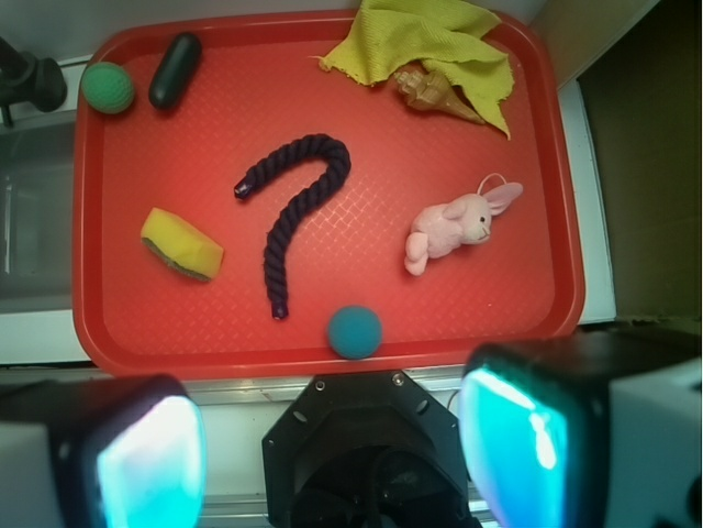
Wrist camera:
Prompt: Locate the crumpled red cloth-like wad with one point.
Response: can't see any crumpled red cloth-like wad

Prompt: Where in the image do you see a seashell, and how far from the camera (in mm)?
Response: 434,92, 282 mm

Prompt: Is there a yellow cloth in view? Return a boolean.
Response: true

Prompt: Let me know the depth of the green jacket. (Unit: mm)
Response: not visible

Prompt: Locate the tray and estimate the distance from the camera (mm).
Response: 122,319, 287 mm

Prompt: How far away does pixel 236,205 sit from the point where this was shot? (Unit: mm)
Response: 296 mm

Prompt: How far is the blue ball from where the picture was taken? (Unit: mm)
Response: 266 mm

